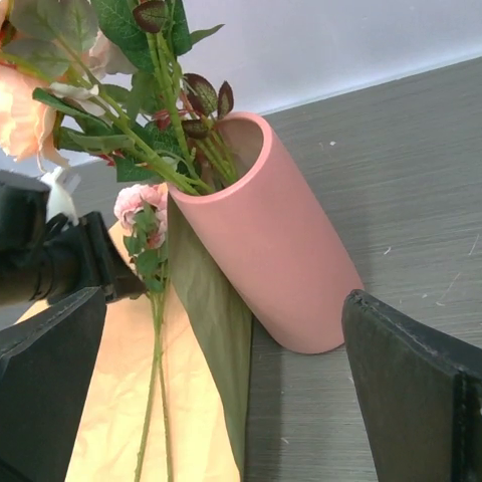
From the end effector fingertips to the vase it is 171 mm.
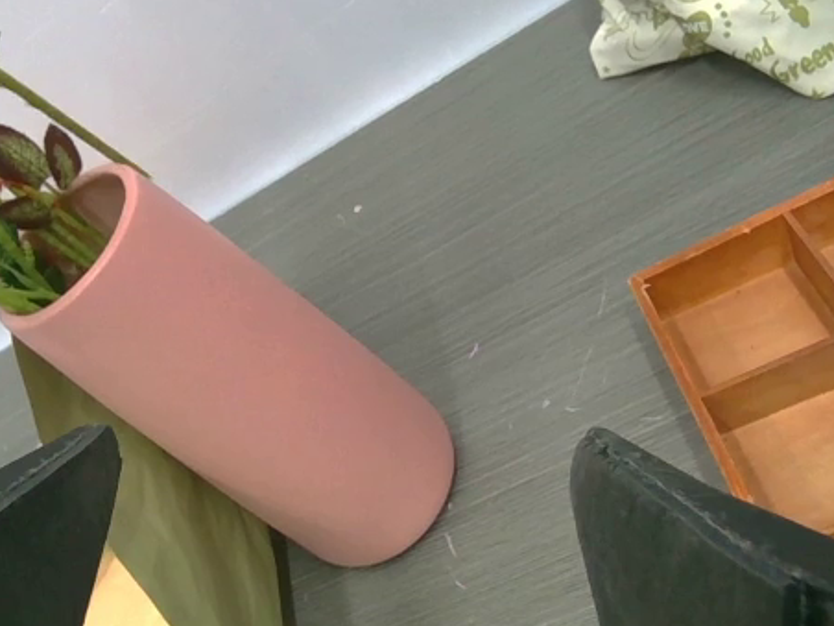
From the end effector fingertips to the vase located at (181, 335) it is 209 mm.
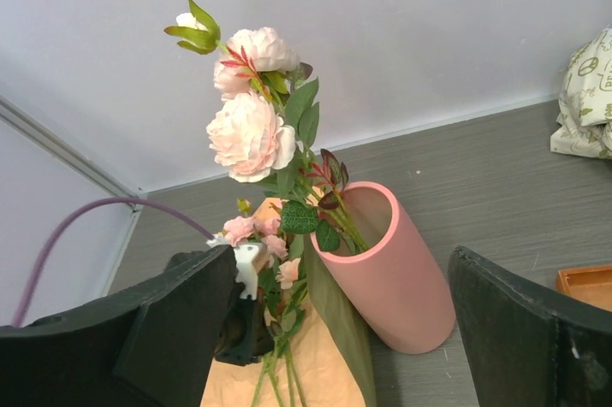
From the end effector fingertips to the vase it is 207 mm.
